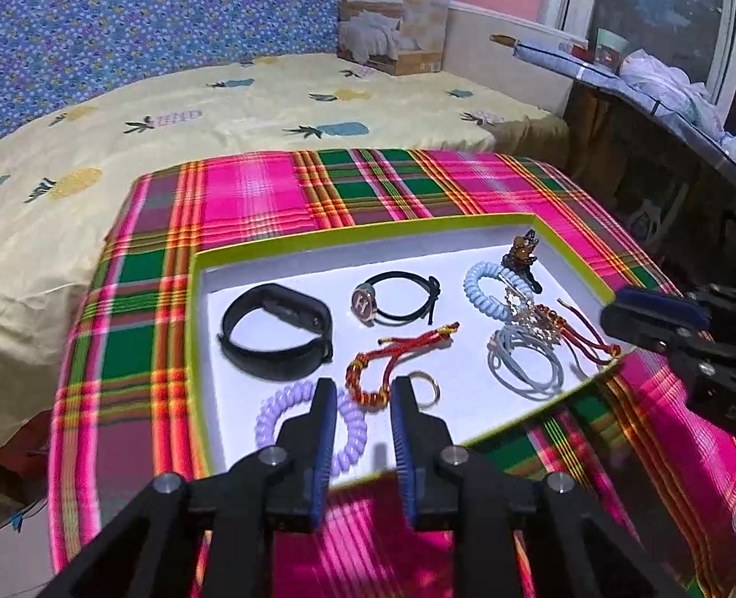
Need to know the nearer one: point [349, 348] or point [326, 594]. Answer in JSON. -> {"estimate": "point [326, 594]"}
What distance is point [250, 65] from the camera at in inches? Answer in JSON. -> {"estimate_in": 42.3}
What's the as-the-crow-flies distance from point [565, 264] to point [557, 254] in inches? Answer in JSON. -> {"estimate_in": 0.5}
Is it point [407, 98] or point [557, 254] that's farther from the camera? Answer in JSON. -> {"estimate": "point [407, 98]"}
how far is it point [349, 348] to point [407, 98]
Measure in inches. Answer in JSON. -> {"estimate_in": 38.1}
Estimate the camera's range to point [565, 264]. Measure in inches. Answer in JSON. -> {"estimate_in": 10.3}
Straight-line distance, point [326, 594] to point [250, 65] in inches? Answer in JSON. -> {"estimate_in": 57.9}
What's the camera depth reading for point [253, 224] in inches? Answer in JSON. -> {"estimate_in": 10.9}
